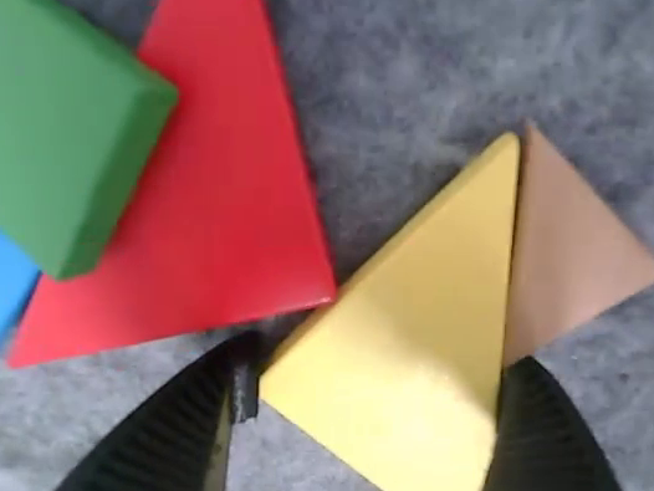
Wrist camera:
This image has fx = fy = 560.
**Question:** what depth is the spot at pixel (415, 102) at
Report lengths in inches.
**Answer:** 3.7

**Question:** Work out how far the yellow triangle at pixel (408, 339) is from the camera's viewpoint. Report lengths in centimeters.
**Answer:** 10.1

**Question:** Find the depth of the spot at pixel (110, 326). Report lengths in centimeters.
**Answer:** 10.4

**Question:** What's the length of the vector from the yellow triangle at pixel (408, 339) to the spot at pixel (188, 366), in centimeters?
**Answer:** 4.3

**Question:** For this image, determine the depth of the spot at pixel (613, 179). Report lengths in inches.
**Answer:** 3.8

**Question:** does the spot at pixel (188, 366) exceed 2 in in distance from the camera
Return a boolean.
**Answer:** true

